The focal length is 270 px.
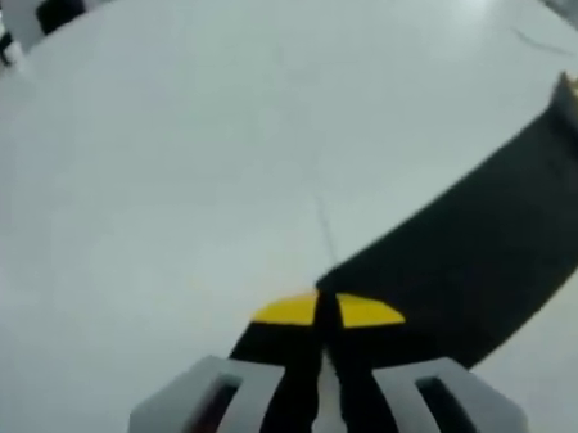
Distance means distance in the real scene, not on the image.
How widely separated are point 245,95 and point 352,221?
0.130 metres

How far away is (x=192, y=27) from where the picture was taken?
10.84 inches

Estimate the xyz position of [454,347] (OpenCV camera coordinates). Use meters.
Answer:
(0.079, 0.070, 0.108)

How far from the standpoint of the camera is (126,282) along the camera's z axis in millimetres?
138

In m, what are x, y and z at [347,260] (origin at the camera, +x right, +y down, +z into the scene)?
(0.029, 0.022, 0.135)

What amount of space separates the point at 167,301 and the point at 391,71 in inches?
9.60

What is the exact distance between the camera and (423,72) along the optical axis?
0.203 metres

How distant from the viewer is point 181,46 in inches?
9.88

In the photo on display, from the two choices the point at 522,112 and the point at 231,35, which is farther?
the point at 231,35

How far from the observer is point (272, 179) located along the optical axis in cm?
16.1

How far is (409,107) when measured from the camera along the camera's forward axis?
0.598ft

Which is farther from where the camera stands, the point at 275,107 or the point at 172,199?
the point at 275,107

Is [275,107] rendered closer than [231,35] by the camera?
Yes

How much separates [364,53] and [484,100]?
0.125 meters

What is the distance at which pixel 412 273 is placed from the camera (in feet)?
0.415

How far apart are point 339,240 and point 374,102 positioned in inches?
4.52

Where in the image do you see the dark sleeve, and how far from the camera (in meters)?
(482, 239), 0.129 meters

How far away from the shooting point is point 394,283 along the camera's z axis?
5.07 inches
